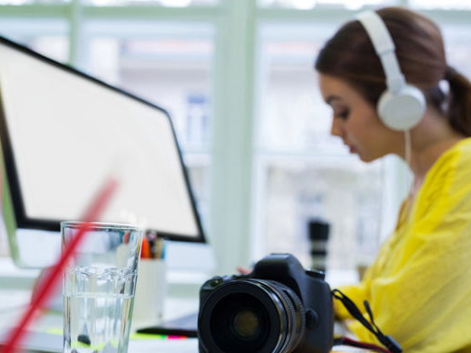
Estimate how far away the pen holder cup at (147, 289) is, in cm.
88.1
